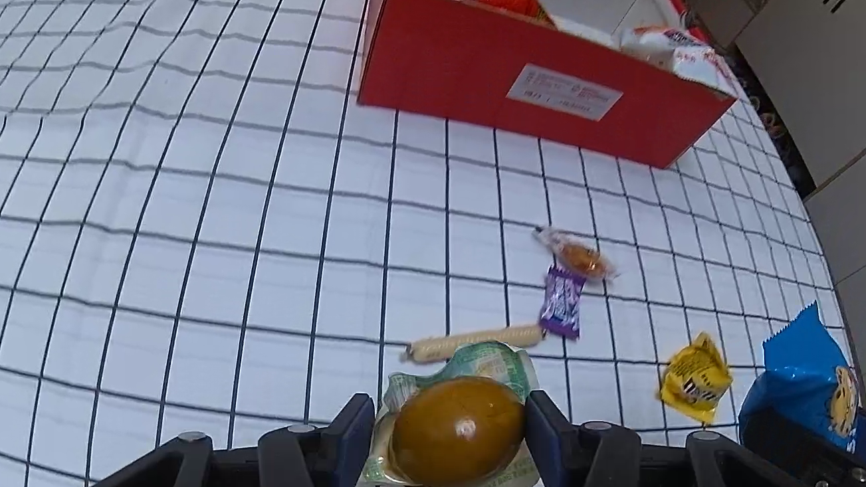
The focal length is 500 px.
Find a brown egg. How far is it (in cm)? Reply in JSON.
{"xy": [460, 428], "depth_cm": 12.5}
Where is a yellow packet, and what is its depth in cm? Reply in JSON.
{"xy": [696, 381], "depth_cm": 29.2}
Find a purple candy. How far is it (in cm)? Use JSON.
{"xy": [559, 317], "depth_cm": 30.2}
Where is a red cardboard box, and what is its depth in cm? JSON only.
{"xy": [471, 62], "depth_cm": 30.1}
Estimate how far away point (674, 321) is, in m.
0.342
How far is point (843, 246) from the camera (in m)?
1.574
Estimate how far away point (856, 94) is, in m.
1.439
